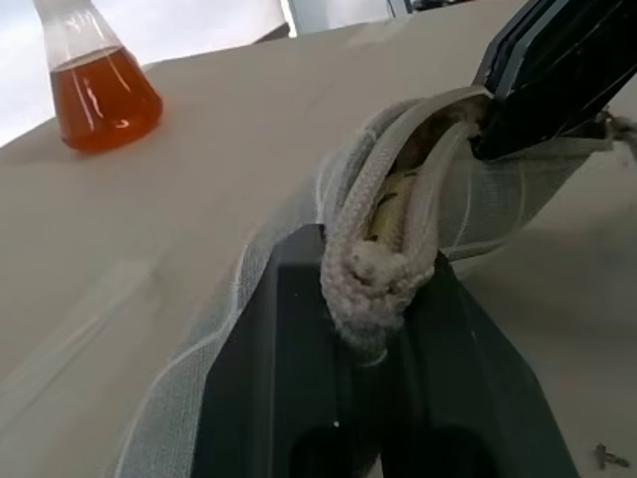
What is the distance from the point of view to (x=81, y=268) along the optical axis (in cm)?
34.3

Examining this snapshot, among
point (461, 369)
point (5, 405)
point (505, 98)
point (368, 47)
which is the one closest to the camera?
point (461, 369)

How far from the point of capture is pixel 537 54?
0.478 feet

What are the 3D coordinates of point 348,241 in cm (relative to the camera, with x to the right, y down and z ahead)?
(0.4, 0.0, 7.2)

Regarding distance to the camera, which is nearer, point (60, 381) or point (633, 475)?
point (633, 475)

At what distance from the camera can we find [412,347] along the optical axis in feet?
0.212

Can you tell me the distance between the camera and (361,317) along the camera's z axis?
2.62 inches

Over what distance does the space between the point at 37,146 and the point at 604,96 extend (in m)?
0.611

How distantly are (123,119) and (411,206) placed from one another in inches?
20.27

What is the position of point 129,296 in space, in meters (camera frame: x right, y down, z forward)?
(-0.094, 0.028, 0.298)

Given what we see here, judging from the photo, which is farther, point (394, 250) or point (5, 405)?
point (5, 405)

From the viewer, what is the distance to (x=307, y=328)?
6.6cm

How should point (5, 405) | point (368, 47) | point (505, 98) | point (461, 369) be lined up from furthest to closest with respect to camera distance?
point (368, 47)
point (5, 405)
point (505, 98)
point (461, 369)

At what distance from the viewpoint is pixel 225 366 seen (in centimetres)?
6.5

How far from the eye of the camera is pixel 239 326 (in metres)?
0.068

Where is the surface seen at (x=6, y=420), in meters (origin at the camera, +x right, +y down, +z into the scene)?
(-0.126, 0.073, 0.240)

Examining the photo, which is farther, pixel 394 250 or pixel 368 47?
pixel 368 47

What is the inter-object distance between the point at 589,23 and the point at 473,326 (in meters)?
0.114

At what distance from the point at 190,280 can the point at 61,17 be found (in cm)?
33.9

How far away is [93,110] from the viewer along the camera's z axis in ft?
1.745

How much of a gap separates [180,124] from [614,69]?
0.461 metres

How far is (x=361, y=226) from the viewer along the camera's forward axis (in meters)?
0.075
